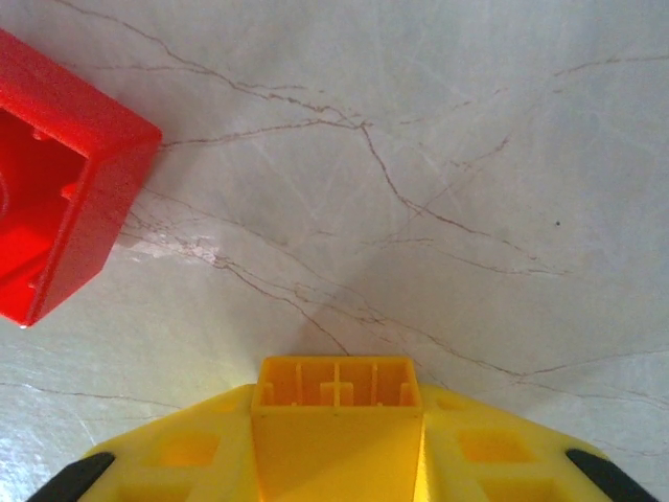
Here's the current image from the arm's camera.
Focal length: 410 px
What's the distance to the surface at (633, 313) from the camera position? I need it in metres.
Approx. 0.080 metres

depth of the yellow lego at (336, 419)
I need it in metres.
Approx. 0.075 metres

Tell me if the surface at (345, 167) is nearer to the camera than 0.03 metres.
No

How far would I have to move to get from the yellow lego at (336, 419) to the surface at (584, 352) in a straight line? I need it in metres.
Approx. 0.054 metres

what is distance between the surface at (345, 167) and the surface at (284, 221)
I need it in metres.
Approx. 0.015 metres

